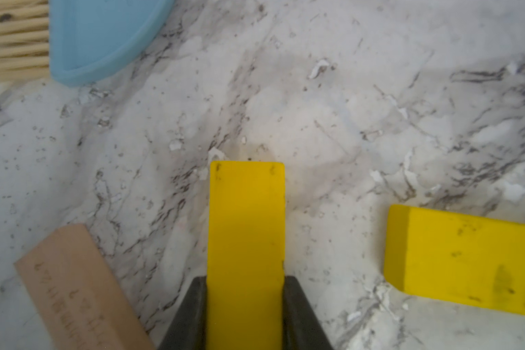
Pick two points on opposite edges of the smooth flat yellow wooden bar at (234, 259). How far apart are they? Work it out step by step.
True size ≈ 2.8 cm
Edge pixels: (207, 259), (284, 260)
Apparent size = √((284 − 207)² + (260 − 259)²) = 77 px
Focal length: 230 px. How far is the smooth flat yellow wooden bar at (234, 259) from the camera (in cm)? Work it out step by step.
Depth = focal length × true size / apparent size = 230 × 2.8 / 77 = 8.4 cm
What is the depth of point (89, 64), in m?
0.112
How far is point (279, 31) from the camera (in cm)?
11.3
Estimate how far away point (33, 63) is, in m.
0.113
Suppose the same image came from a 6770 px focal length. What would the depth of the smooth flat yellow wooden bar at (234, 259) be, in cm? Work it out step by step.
Depth = focal length × true size / apparent size = 6770 × 2.8 / 77 = 246.2 cm
